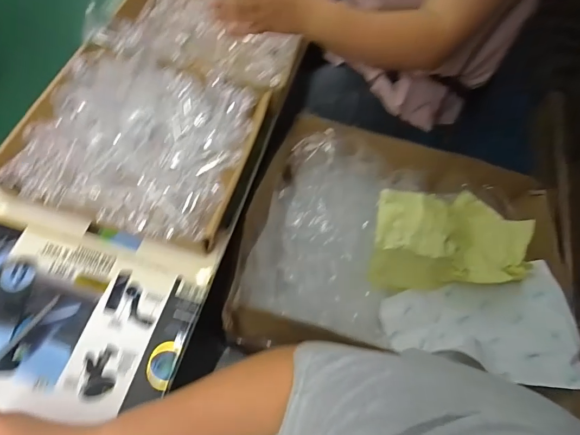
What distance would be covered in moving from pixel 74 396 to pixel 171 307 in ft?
0.442

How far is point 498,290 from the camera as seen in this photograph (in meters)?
0.641

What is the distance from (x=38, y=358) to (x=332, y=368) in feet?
1.080

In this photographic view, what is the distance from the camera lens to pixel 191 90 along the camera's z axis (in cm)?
52.8

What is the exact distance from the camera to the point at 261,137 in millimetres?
580

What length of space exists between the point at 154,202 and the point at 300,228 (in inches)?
13.17

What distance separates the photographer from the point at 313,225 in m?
0.705

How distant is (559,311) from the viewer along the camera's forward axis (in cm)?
60.1

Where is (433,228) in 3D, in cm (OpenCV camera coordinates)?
(22.8, 1.7, 61.3)

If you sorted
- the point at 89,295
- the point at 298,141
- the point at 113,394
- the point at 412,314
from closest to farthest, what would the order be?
the point at 113,394 < the point at 89,295 < the point at 412,314 < the point at 298,141

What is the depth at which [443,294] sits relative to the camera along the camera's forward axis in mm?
688

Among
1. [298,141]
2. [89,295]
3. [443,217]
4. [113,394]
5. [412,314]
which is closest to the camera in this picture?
[113,394]

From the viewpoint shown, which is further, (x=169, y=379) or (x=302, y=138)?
(x=302, y=138)

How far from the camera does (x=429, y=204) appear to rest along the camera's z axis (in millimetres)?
619

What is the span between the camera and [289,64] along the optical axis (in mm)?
574

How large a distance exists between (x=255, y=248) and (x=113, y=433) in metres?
0.410

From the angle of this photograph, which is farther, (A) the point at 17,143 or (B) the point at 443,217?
(B) the point at 443,217

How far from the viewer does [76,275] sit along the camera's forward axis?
1.457ft

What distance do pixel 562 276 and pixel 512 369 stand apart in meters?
0.960

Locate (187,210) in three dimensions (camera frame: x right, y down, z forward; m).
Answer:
(-0.127, -0.009, 0.446)

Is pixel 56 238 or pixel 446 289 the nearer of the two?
pixel 56 238

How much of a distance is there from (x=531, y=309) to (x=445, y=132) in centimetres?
56.2

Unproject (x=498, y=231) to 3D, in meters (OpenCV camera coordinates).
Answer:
(0.361, 0.025, 0.678)
